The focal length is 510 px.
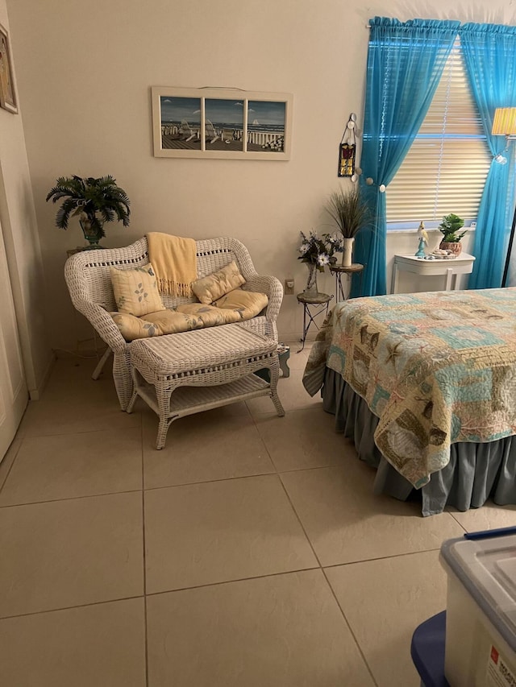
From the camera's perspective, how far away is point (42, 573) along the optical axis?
5.99 feet

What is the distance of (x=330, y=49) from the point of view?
3.71 metres

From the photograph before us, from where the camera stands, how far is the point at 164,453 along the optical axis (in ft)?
8.53

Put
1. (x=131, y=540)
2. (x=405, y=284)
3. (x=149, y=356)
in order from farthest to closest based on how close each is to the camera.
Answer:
(x=405, y=284) → (x=149, y=356) → (x=131, y=540)

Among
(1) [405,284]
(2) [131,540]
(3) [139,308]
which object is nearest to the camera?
(2) [131,540]

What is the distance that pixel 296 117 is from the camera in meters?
3.80

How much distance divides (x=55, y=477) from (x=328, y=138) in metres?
3.05

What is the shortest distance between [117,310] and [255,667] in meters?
2.36

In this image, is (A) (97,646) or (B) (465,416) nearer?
(A) (97,646)

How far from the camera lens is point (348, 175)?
13.2 feet

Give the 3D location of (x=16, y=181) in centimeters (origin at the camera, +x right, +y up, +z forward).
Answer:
(-146, 98, 309)

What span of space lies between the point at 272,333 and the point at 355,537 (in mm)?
1534

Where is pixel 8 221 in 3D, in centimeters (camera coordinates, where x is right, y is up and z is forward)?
(-139, 68, 285)

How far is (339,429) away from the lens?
2.82 m

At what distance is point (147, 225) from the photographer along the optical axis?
378 cm

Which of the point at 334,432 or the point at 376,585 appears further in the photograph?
the point at 334,432

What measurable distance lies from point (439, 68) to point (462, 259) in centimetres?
147

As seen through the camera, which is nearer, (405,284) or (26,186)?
(26,186)

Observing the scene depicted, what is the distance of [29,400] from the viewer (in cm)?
314

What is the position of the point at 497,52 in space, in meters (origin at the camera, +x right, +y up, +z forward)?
(1.85, 2.26, 3.97)

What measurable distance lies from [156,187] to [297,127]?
44.9 inches

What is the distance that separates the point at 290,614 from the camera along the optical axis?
167 centimetres

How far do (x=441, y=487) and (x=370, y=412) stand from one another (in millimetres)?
458
